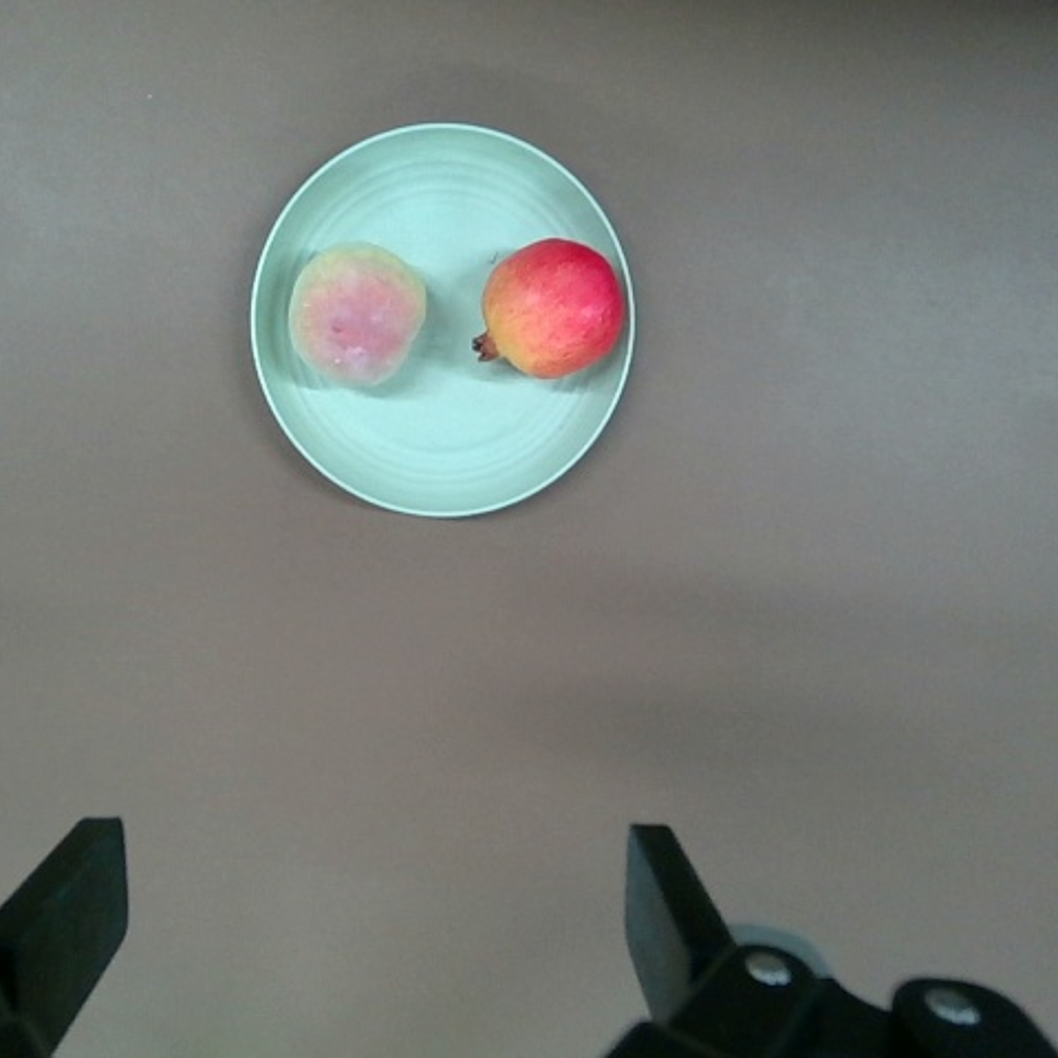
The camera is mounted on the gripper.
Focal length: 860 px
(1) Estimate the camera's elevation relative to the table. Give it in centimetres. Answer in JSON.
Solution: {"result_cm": 53.9}
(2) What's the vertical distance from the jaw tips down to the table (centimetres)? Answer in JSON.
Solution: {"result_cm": 39.0}
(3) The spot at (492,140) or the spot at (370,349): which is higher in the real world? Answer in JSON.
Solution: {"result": "spot at (370,349)"}
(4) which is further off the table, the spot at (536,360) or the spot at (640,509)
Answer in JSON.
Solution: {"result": "spot at (536,360)"}
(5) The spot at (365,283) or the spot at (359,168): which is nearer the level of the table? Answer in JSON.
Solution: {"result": "spot at (359,168)"}
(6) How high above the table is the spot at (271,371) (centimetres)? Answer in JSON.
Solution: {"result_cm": 1.6}
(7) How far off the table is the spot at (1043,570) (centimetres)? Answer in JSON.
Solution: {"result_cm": 0.0}
